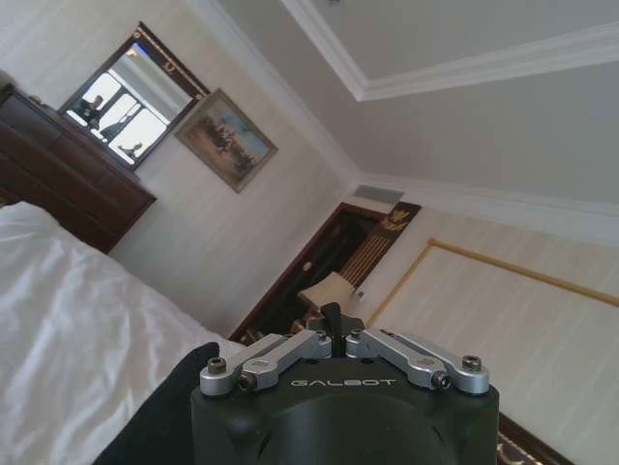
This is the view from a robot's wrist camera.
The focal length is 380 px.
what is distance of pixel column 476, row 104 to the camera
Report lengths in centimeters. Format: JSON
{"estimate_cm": 221.9}
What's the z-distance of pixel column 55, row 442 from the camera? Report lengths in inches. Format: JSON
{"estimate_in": 23.8}
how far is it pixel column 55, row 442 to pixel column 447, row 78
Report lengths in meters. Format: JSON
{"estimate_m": 2.432}
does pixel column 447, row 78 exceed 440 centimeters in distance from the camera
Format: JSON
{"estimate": false}
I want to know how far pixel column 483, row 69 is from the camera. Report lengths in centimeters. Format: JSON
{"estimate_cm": 206.1}
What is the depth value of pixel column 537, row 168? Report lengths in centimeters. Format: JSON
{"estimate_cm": 232.7}
